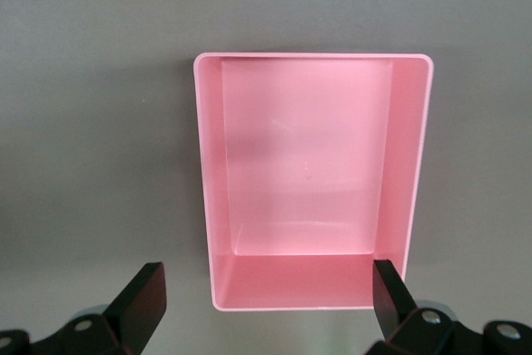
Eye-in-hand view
### Tell me how the hand must move, in its own frame, to be at the pink bin located at column 408, row 155. Answer in m.
right: 0.148 m; up: 0.011 m; forward: 0.249 m

